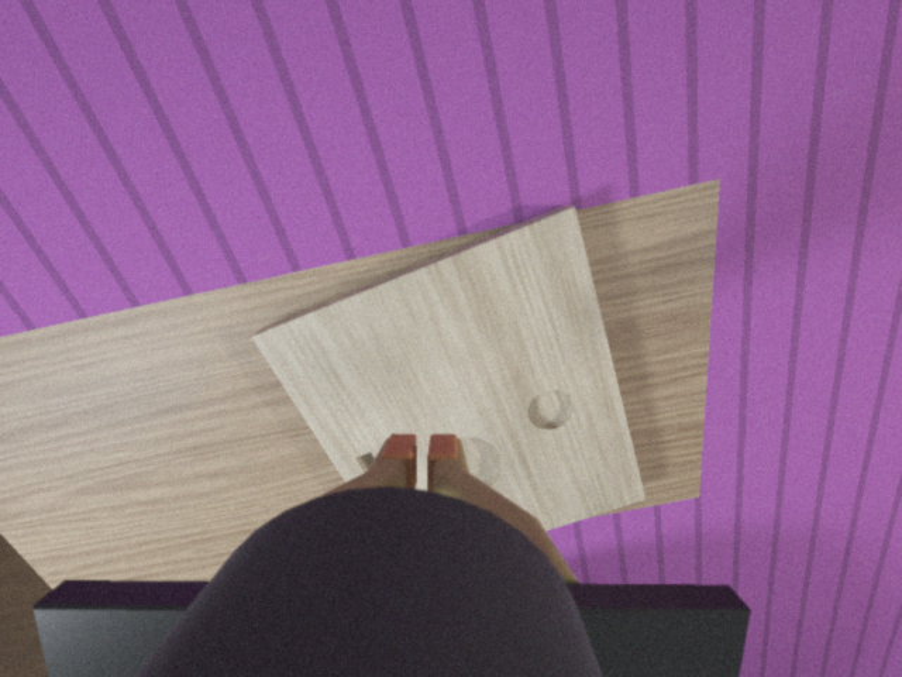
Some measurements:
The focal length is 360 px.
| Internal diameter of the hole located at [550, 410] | 2.6 centimetres |
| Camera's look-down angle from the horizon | 68° |
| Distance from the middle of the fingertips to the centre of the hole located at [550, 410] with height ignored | 7.3 centimetres |
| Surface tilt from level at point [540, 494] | 0° |
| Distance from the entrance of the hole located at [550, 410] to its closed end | 0.5 centimetres |
